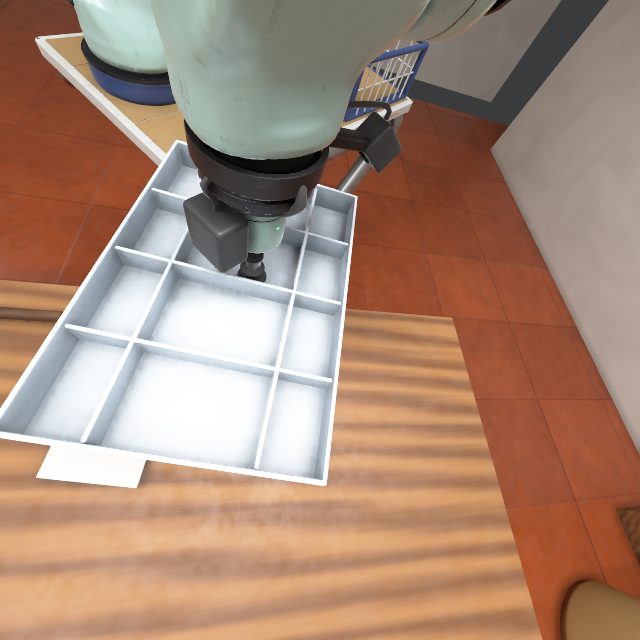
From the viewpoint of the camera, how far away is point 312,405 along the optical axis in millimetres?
213

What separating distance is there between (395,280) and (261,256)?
5.468 ft

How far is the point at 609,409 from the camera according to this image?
1753 mm

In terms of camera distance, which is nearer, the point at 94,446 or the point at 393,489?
the point at 94,446

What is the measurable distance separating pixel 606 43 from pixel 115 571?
3.55 meters

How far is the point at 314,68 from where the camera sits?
0.320 feet

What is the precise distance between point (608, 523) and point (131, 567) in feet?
6.88

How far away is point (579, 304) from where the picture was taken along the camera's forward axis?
2.01m

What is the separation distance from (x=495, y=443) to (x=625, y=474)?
0.82 meters

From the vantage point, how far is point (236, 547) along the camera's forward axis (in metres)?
0.42

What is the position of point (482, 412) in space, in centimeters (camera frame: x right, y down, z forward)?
(87.0, 49.5, 152.3)

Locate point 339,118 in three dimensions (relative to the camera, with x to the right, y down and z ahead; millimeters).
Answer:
(9, -88, 125)

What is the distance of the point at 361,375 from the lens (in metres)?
0.59

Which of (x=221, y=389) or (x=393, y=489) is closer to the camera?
(x=221, y=389)

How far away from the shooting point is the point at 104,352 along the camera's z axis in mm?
194

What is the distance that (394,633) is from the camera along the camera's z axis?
422mm

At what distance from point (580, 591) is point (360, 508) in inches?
58.45

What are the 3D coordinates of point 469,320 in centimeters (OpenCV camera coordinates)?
(94.2, 0.3, 179.4)

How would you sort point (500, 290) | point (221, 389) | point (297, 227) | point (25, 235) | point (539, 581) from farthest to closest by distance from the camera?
point (500, 290) → point (25, 235) → point (539, 581) → point (297, 227) → point (221, 389)

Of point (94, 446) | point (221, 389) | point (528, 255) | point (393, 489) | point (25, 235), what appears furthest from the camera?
point (528, 255)

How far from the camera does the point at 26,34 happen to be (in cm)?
195.6

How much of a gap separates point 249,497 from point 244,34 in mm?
527

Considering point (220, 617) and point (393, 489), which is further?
point (393, 489)
